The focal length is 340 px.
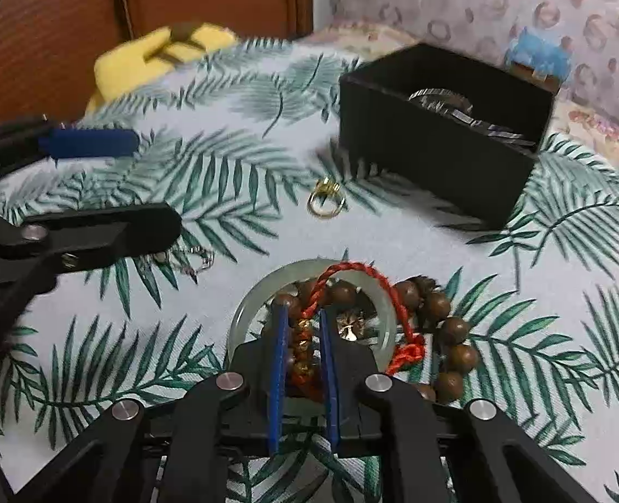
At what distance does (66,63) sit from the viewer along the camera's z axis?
1.905ft

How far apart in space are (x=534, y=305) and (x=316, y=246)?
0.125m

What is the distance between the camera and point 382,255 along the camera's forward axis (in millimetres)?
175

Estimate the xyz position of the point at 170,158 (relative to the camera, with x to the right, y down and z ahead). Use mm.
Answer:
(-106, -70, 236)

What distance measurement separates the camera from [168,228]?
105 millimetres

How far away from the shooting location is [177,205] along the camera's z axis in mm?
204

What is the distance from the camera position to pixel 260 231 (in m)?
0.188

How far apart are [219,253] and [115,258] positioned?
3.53 inches

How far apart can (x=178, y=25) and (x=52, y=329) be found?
702mm

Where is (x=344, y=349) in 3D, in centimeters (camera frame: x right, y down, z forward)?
(1.0, 2.9, 9.6)

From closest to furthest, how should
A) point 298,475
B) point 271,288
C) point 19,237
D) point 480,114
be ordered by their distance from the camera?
point 19,237
point 298,475
point 271,288
point 480,114

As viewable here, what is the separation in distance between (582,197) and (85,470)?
315 millimetres

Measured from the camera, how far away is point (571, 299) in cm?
14.9

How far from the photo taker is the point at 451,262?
17.1cm

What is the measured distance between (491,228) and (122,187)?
25.4 cm

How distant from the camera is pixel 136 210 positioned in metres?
0.095

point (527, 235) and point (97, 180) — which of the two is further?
point (97, 180)

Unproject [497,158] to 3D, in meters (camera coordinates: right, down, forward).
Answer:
(0.099, -0.048, 0.153)

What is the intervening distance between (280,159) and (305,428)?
0.173 metres

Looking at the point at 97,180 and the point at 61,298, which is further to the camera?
the point at 97,180

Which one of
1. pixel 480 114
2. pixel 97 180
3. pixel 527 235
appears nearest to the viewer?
pixel 527 235

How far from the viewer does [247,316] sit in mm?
153

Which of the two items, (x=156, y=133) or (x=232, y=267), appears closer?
(x=232, y=267)
